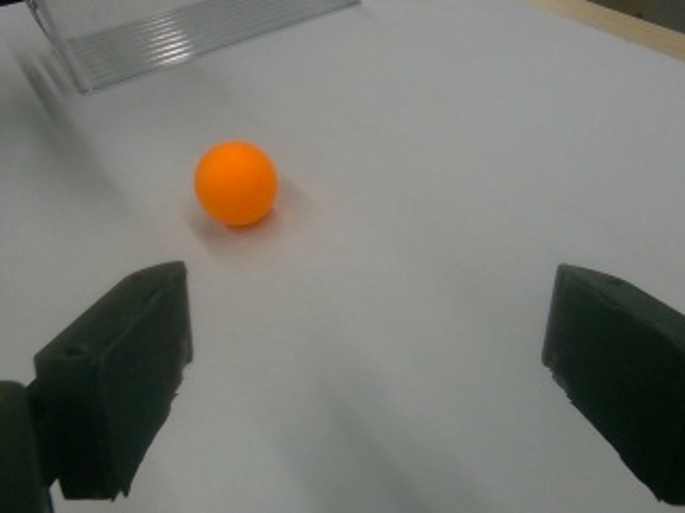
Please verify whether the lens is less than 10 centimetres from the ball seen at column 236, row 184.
no
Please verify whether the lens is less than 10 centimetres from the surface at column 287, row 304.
no
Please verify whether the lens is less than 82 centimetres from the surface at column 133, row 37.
yes
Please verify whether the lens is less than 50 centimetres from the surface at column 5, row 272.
yes
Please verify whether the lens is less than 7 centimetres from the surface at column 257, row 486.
no
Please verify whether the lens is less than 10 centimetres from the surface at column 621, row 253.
no
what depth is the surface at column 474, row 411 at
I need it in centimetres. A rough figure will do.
approx. 18 centimetres
